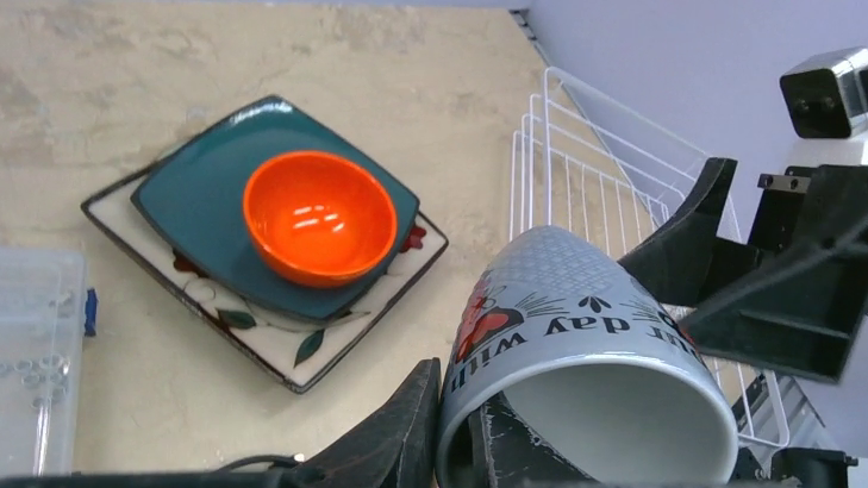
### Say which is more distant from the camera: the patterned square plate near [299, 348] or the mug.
patterned square plate

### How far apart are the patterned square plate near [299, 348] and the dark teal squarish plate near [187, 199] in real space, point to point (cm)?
14

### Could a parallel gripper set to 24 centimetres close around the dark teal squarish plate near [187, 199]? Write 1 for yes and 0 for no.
1

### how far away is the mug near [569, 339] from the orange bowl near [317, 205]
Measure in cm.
35

